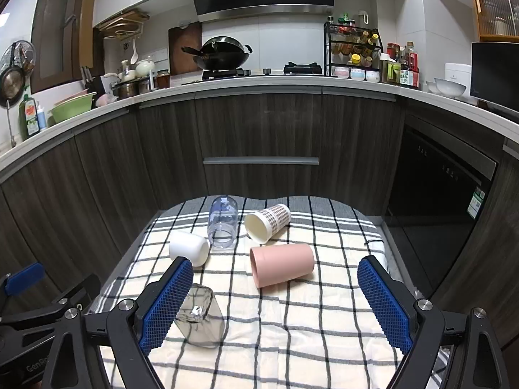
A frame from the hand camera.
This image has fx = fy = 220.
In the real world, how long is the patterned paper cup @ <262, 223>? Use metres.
around 0.108 m

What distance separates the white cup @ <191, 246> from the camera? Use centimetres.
The white cup @ <191, 246> sits about 39.4 cm away.

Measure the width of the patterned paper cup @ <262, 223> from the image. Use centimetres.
My estimate is 6.1 cm.

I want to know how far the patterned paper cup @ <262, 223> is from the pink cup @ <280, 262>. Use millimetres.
I get 114 mm.

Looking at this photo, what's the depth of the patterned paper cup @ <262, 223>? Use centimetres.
45.3 cm from the camera.

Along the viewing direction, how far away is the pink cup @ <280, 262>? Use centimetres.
That's 35.9 cm.

